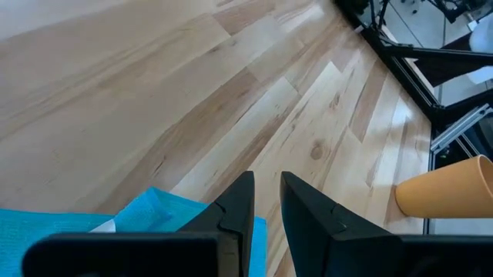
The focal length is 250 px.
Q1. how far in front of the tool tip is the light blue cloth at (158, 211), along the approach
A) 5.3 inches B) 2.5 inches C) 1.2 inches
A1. B

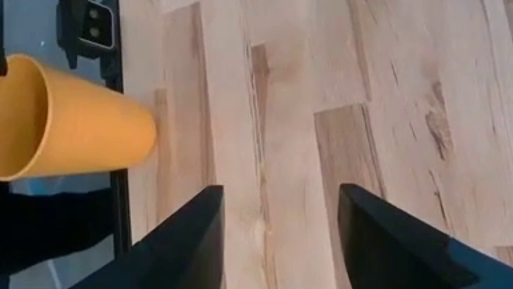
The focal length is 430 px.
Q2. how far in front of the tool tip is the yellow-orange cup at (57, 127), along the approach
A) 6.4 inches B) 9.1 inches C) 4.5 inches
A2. A

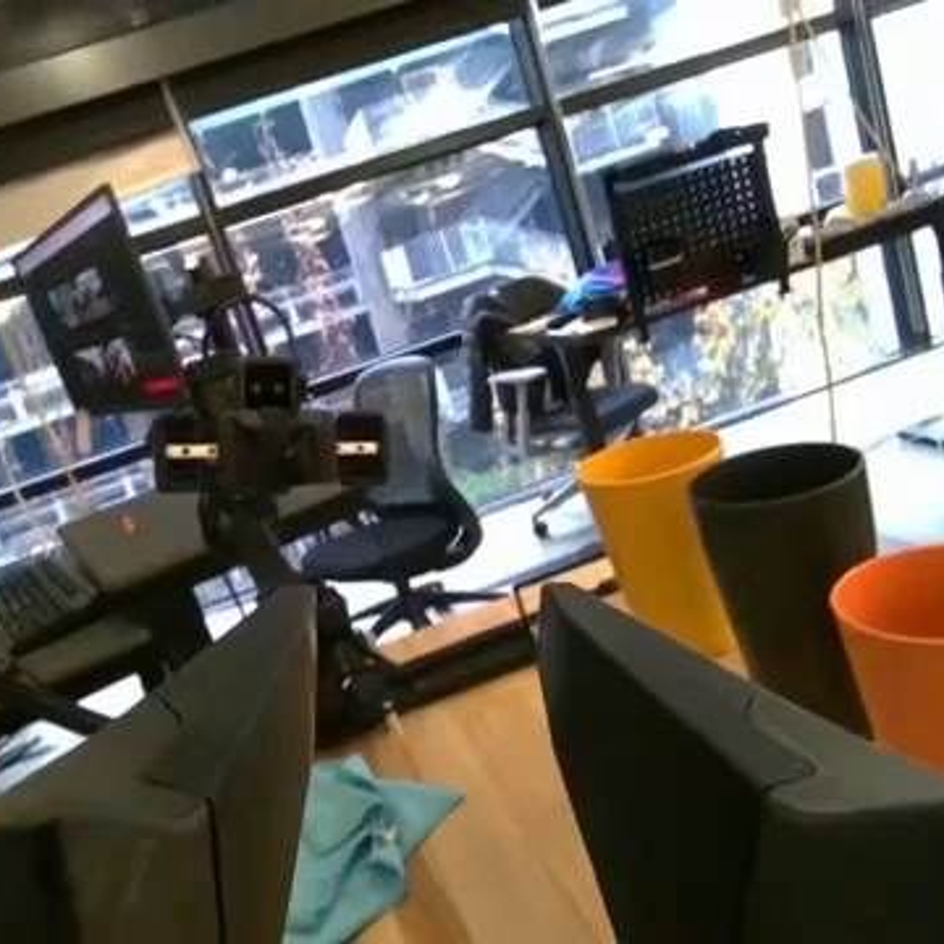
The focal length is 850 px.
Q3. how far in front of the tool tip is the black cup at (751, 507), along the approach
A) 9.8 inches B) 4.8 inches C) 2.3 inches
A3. A

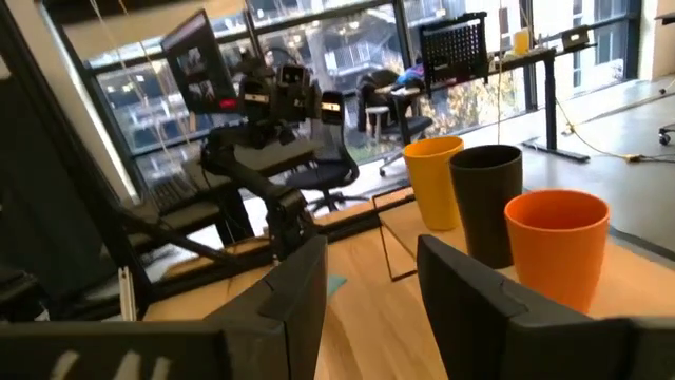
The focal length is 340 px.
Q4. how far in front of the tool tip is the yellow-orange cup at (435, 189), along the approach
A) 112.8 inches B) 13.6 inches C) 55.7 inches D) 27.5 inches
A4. B

